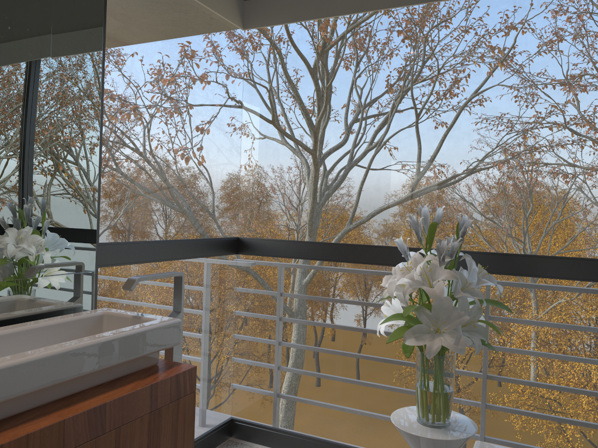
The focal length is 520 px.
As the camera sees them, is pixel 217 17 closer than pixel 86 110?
No

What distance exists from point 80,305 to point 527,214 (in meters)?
32.1

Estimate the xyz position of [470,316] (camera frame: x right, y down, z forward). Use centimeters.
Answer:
(60, 34, 180)

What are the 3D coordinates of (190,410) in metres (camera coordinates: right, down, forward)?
(-0.35, 0.62, 1.67)

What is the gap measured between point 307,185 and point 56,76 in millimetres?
14499

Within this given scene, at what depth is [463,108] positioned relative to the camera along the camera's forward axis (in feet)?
44.9

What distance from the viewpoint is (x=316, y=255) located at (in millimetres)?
2582

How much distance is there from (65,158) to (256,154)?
3.66m

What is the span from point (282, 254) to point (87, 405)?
1.45 metres

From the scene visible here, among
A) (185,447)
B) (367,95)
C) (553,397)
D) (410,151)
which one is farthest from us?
(553,397)

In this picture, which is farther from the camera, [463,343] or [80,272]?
[80,272]

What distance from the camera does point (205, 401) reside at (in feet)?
23.0

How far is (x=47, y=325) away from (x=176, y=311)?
1.50ft

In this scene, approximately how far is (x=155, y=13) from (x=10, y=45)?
645 cm

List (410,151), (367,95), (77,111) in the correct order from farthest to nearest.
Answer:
(367,95), (410,151), (77,111)

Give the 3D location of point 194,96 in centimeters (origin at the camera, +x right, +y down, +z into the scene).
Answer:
(-99, -116, 491)

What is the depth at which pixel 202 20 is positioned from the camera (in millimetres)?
7878

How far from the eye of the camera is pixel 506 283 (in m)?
5.51

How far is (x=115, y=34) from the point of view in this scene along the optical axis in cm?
734

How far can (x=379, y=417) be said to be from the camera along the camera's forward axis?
611cm

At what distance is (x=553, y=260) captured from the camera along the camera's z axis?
6.94ft

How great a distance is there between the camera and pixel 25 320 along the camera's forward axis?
5.40ft

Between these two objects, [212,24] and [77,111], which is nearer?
[77,111]
